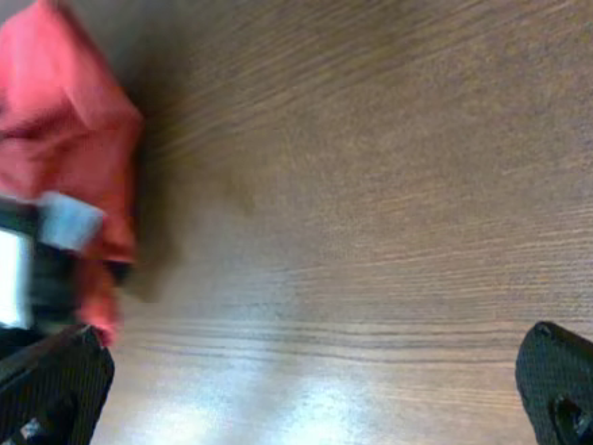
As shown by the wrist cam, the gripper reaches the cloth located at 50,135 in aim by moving up.
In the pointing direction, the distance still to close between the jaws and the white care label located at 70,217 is 18.9 centimetres.
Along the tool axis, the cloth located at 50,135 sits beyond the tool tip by 24.5 centimetres.
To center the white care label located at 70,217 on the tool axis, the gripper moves 15.8 centimetres to the left and 3.1 centimetres down.
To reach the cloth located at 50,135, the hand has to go left.
